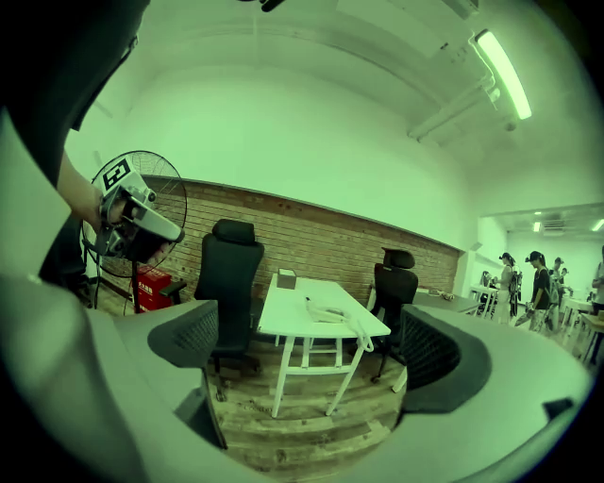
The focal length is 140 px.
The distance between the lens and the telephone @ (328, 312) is sixty centimetres.
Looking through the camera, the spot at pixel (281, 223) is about one hundred thirty-two centimetres away.
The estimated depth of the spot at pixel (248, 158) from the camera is one hundred twelve centimetres.
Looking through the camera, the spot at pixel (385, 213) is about one hundred thirty-seven centimetres away.
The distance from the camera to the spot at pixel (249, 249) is one hundred fourteen centimetres.
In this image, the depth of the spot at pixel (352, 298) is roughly ninety-seven centimetres.
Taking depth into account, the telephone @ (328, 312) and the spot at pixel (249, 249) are eighty-two centimetres apart.
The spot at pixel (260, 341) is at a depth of one hundred twenty-seven centimetres.
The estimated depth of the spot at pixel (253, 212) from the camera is one hundred twenty-seven centimetres.
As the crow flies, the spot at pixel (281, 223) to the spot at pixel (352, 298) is eighty-eight centimetres.
